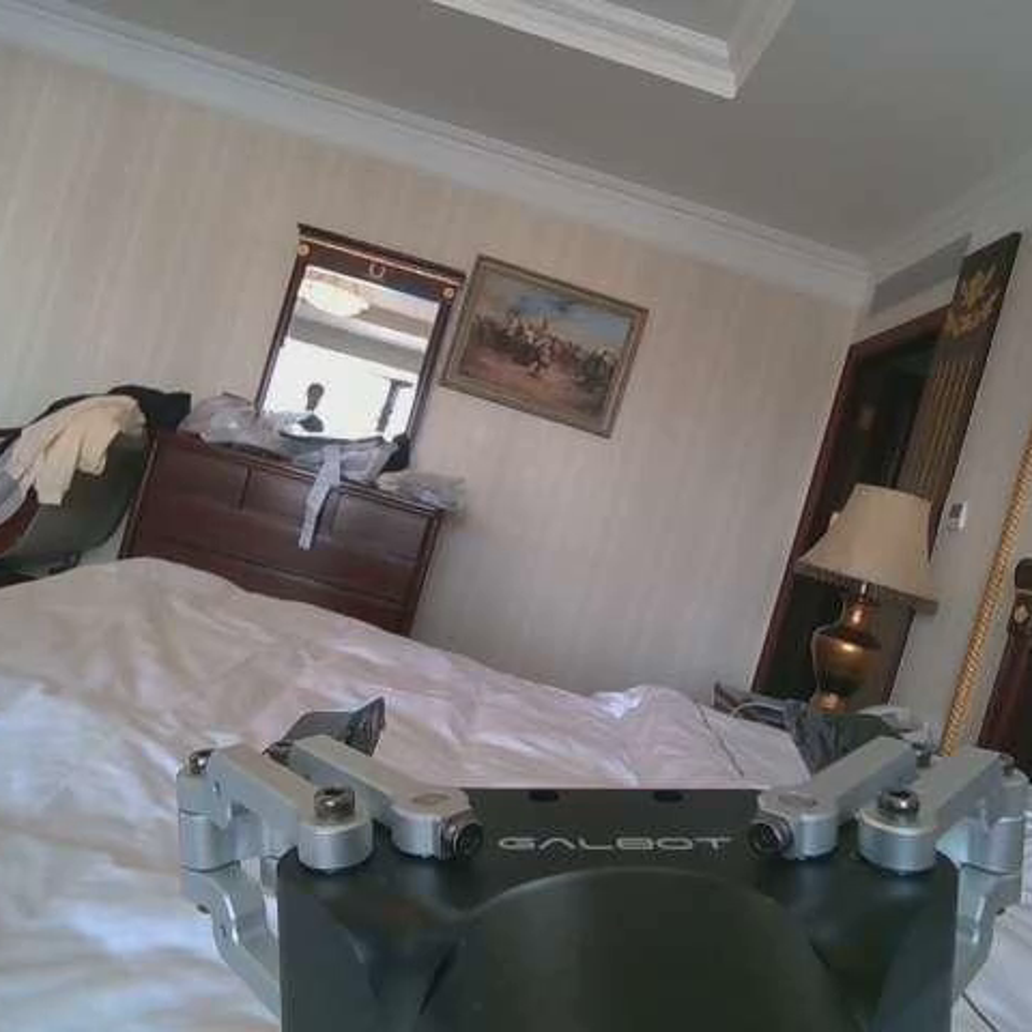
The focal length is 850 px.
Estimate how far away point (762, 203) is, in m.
3.63
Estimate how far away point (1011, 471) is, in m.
2.43
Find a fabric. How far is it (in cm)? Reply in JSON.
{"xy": [65, 441], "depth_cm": 292.6}
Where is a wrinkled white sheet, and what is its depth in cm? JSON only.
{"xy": [35, 714], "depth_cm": 84.3}
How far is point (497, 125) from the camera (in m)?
3.59
